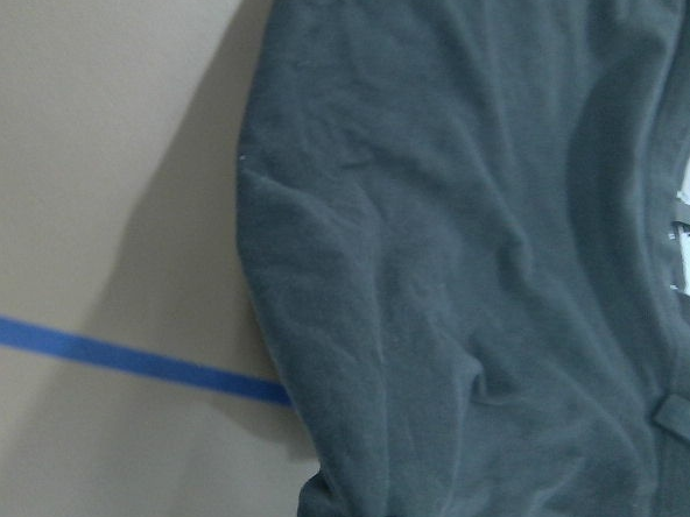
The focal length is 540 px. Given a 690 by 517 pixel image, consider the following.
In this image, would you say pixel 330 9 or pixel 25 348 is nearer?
pixel 25 348

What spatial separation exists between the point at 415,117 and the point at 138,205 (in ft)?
0.413

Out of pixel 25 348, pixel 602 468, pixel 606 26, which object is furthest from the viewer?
pixel 606 26

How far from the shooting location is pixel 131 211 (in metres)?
0.204

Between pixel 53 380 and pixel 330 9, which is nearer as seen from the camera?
pixel 53 380

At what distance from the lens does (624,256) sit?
0.327 metres

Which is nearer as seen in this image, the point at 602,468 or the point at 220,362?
the point at 220,362

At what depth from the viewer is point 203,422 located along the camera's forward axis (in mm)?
224

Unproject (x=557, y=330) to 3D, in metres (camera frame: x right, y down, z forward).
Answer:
(0.114, 0.038, 0.293)

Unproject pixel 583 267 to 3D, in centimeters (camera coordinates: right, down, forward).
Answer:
(14.1, 0.5, 32.3)

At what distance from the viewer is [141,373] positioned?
0.687ft

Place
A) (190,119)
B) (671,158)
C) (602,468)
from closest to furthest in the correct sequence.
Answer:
(190,119) < (602,468) < (671,158)

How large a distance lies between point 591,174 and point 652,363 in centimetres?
12.4

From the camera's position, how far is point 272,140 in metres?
0.209

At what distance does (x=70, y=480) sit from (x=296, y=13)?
19.9cm

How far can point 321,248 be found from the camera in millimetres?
192

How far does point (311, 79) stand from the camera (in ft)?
0.726

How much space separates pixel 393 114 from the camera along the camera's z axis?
240 millimetres

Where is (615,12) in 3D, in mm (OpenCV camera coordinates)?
(164, -149, 330)

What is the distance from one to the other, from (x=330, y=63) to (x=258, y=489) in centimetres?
18.9

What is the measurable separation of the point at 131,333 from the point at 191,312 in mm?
25

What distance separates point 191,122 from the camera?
0.690 feet

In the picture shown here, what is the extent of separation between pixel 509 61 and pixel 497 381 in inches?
6.56
